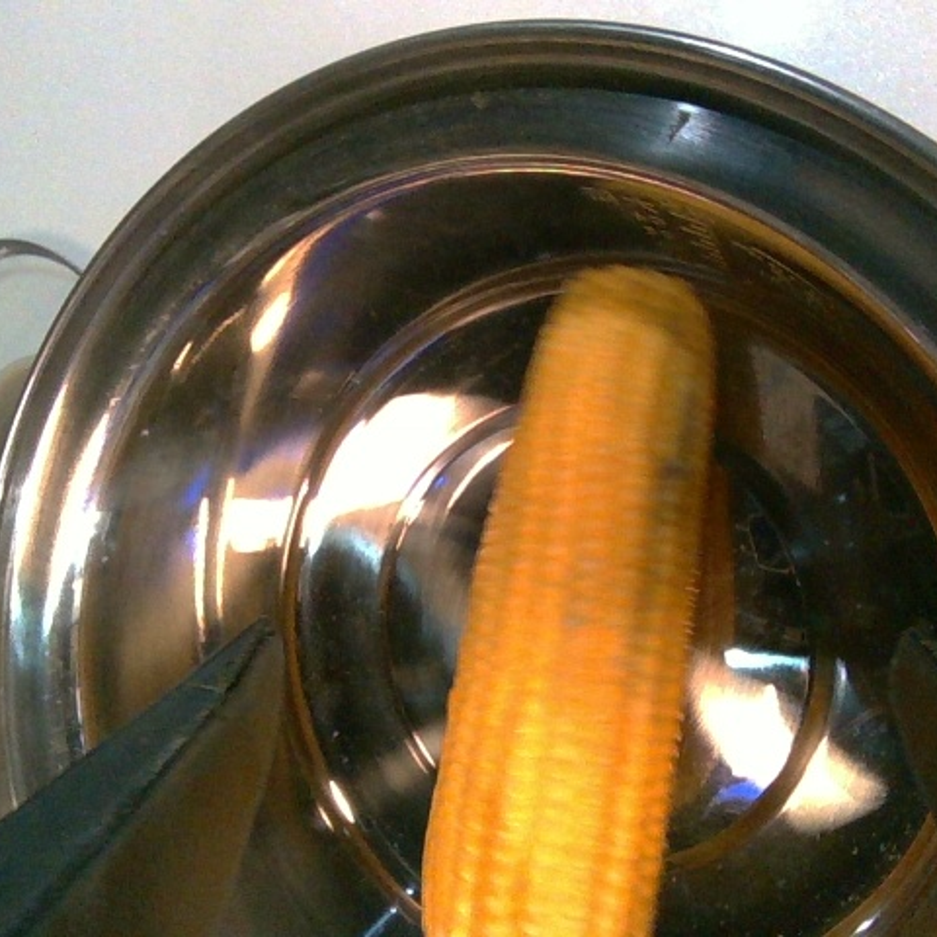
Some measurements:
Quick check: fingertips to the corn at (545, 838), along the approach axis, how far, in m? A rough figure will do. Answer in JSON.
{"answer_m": 0.02}
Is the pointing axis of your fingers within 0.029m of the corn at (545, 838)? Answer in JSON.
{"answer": false}
